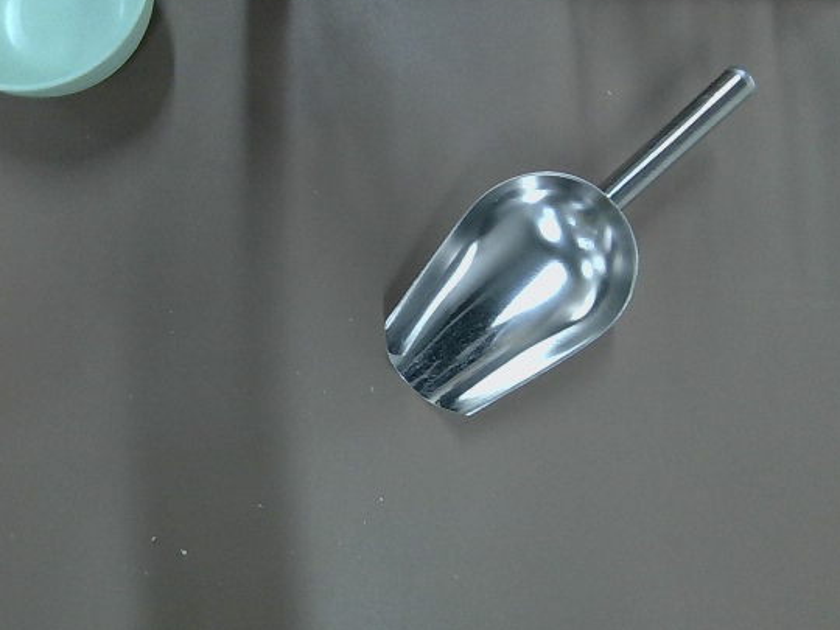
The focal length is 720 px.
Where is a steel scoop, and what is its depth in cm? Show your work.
Location: (528, 280)
Edges: (417, 390), (738, 69)
Apparent size = sqrt((738 - 417)**2 + (390 - 69)**2) = 454 px
Actual size ~ 24.0 cm
Depth = focal length * actual size / apparent size = 720 * 24.0 / 454 = 38.1 cm
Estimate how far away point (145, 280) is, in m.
0.42
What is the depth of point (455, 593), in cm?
41.3
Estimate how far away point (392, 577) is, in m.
0.41
